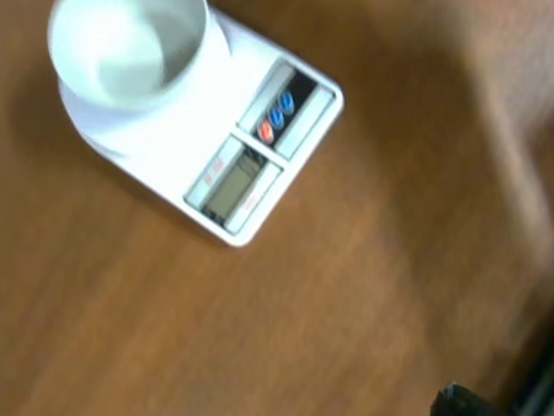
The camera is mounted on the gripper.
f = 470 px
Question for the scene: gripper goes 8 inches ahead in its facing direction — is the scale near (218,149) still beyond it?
yep
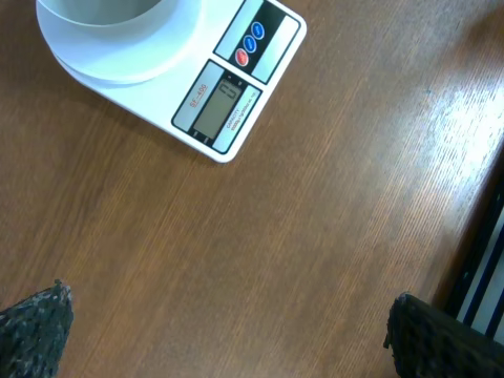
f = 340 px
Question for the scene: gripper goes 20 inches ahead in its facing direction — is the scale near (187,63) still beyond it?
nope
